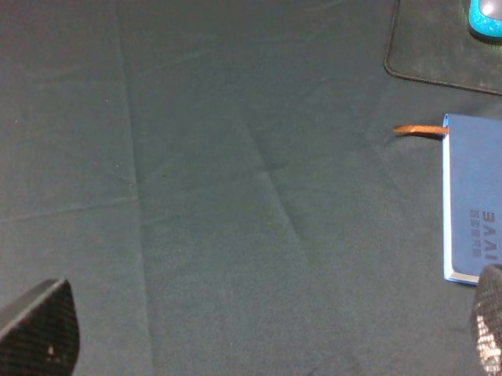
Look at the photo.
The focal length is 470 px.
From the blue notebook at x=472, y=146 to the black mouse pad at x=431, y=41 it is 14.6 cm.
